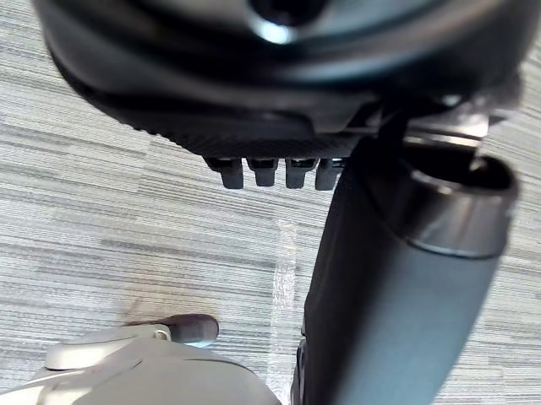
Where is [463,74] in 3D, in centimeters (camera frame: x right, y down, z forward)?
(2.8, -2.2, 3.8)

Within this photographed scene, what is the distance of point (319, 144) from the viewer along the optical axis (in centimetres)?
5.9

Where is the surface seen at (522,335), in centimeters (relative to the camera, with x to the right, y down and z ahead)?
(72.1, 35.7, 72.9)

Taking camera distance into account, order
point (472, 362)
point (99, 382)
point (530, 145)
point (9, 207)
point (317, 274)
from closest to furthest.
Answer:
1. point (317, 274)
2. point (99, 382)
3. point (9, 207)
4. point (472, 362)
5. point (530, 145)

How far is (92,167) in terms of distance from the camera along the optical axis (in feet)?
1.73

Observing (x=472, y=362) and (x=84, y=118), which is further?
(x=472, y=362)

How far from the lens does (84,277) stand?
48.5 cm

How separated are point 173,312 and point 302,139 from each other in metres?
0.55

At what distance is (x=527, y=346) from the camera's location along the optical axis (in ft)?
2.38

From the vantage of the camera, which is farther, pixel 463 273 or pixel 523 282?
pixel 523 282

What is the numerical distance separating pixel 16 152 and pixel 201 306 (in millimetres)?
490

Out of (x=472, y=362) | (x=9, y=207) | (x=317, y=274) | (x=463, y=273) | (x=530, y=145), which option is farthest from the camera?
(x=530, y=145)

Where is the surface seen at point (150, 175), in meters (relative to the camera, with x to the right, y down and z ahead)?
(-0.288, -0.090, 0.552)

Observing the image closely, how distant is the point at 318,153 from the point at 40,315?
2.072 feet

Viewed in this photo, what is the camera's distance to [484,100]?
0.04 m

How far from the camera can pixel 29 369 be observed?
0.44 m

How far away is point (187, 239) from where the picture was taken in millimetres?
544

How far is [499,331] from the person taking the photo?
708 millimetres

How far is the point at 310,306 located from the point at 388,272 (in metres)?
0.03

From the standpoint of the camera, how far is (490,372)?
2.196 ft

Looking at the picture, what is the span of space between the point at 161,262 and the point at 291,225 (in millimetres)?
296

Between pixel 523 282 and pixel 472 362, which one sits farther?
pixel 523 282
